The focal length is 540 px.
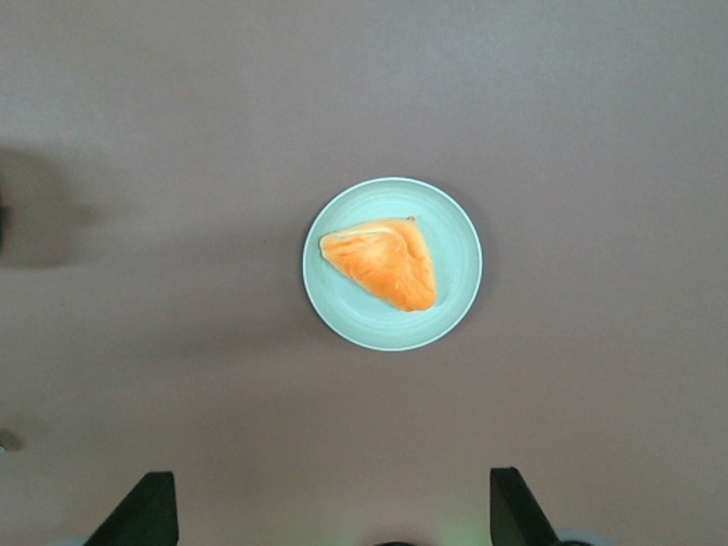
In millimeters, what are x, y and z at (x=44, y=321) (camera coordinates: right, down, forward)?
(-383, 58, 640)

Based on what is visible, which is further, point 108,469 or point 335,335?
point 108,469

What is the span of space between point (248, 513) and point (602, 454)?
464 mm

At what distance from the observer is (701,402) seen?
642 mm

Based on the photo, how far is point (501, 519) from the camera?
12.5cm

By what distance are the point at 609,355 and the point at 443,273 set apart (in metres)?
0.229

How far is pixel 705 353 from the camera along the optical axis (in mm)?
626

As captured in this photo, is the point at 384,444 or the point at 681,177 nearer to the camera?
the point at 681,177

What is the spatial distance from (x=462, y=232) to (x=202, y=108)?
0.312m

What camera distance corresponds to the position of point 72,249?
2.025 ft

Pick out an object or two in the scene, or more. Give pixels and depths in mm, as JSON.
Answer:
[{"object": "green plate", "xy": [395, 331], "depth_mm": 614}]

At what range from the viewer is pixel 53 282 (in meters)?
0.628

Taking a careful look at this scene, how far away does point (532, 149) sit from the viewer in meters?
0.576

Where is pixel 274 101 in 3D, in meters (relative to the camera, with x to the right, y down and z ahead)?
(-0.095, -0.183, 0.572)

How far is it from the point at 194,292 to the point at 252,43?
28.3cm

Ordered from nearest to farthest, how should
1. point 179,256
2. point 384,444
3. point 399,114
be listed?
1. point 399,114
2. point 179,256
3. point 384,444

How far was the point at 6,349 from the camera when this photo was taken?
65.1 centimetres

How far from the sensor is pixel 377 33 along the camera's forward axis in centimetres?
55.3
